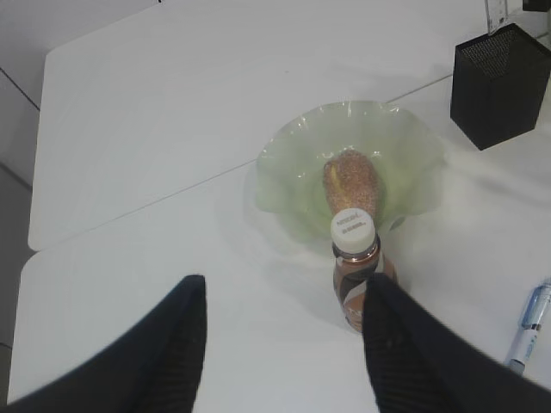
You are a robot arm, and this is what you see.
Am I supposed to move up or down in my camera frame to point at the blue-grey pen? -> Down
What forward distance along the tool axis separates the fingertips from the blue-grey pen? Round it. Write numbers in words. -> Twenty centimetres
How far left/right must the TCP travel to sit in line with the blue-grey pen? Round it. Write numbers in words. -> Right: twenty-two centimetres
